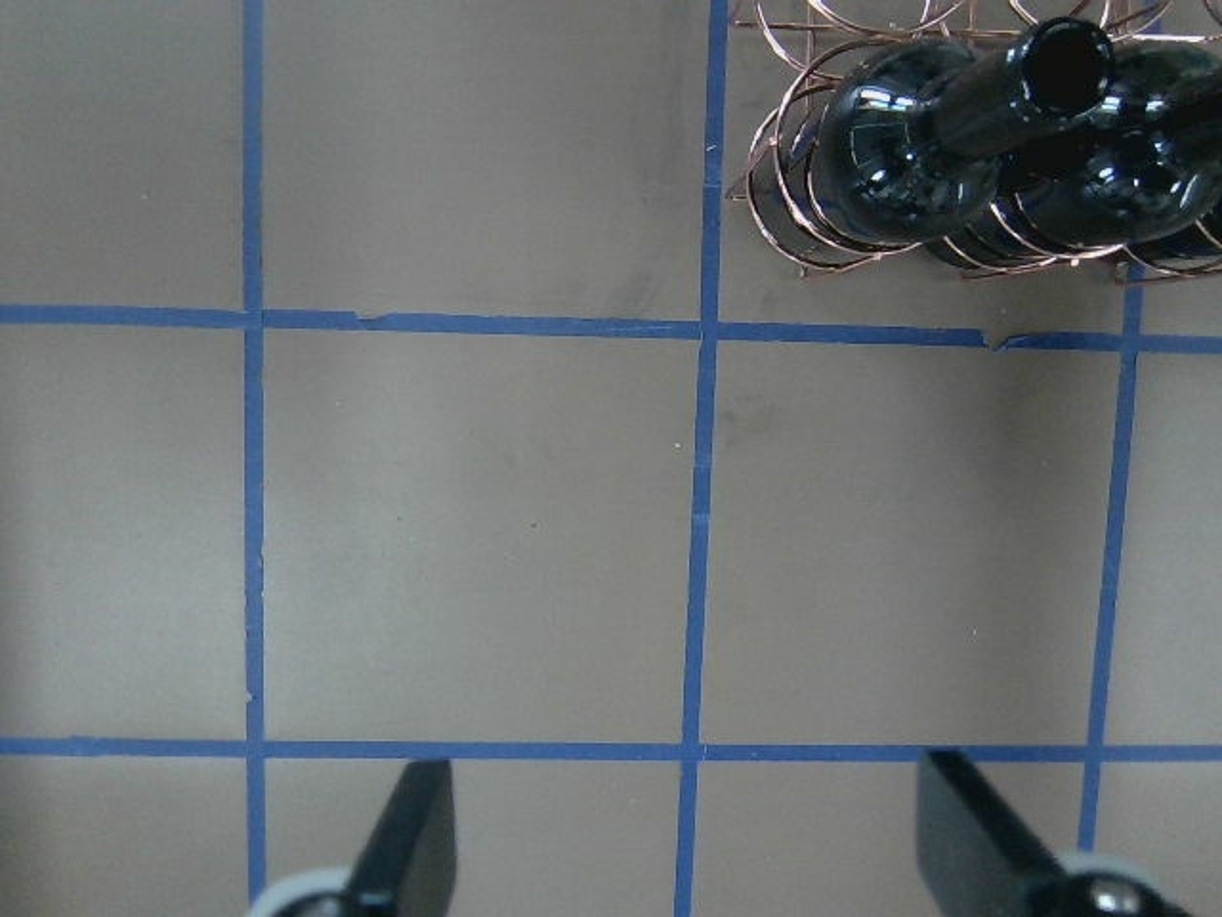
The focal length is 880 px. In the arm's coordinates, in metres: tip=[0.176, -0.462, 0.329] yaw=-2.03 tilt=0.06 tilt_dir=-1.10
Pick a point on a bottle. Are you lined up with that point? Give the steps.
Bottle: pixel (1131, 176)
Going straight down, the gripper lands at: (618, 535)
Offset right in the picture: about 0.178 m
Offset up in the picture: about 0.149 m
Picture right, in the arm's axes = (cos(yaw), sin(yaw)) = (cos(-2.03), sin(-2.03)) = (-0.443, -0.896)
Picture up, in the arm's axes = (-sin(yaw), cos(yaw)) = (0.896, -0.443)
Move = offset right * picture right + offset up * picture up = 0.178 * (-0.443, -0.896) + 0.149 * (0.896, -0.443) = (0.055, -0.225) m
Target = tip + move = (0.176, -0.462) + (0.055, -0.225) = (0.231, -0.687) m
Length of the move = sqrt(0.055^2 + (-0.225)^2) = 0.232 m
Lined up (within 0.02 m)? 0.232 >= 0.02, so no
